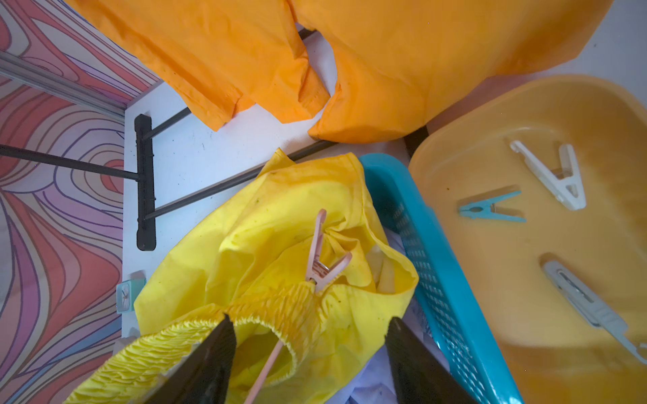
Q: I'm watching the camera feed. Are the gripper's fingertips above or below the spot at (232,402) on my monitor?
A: above
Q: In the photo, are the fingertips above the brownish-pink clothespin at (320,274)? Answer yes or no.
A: no
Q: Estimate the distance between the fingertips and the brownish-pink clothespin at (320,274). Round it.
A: 0.07 m
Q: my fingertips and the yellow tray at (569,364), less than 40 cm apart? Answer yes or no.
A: yes
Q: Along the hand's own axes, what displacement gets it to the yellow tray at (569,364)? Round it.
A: right: 0.23 m, down: 0.13 m, forward: 0.06 m
